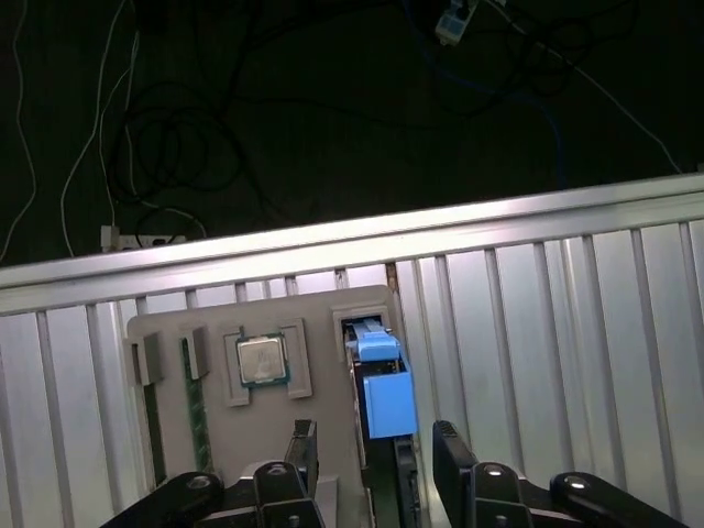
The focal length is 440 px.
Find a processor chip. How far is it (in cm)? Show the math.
Position in the image: (260, 354)
Edges: (259, 336), (265, 384)
Size in the image = √((265 − 259)² + (384 − 336)²) = 48 px
Physical size ≈ 3.6 cm
Depth = focal length × physical size / size in the image = 440 × 3.6 / 48 = 33.0 cm
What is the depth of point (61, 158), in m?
1.193
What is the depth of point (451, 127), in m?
1.184
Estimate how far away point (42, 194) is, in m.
1.192
